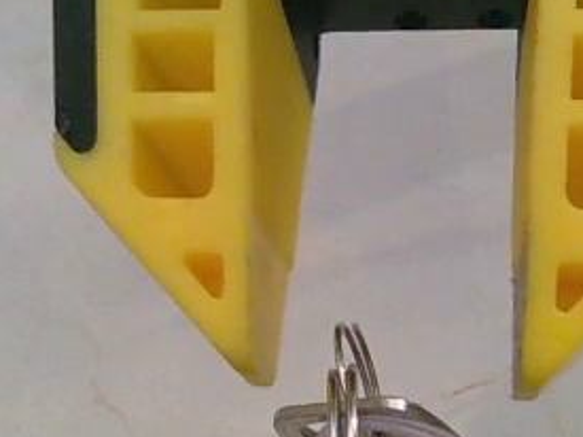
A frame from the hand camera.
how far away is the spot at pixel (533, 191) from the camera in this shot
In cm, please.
9.7cm
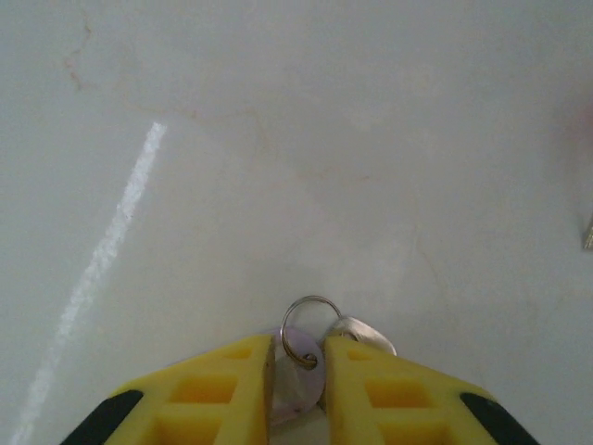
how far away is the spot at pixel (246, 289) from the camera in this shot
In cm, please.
10.0cm
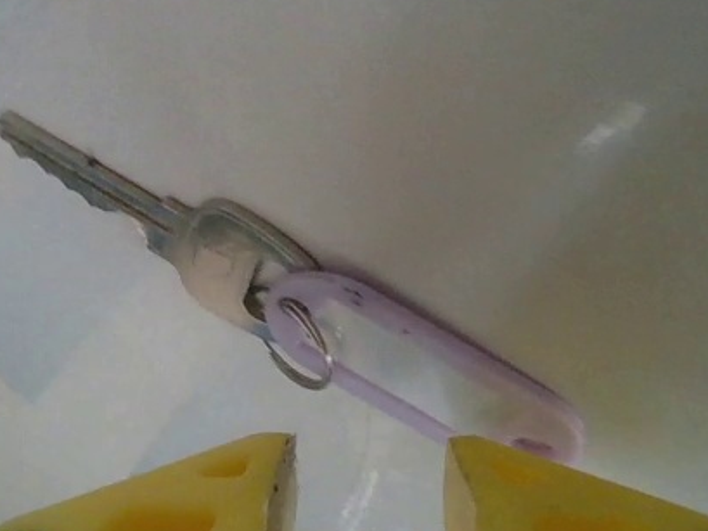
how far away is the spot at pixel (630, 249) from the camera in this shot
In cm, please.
7.0cm
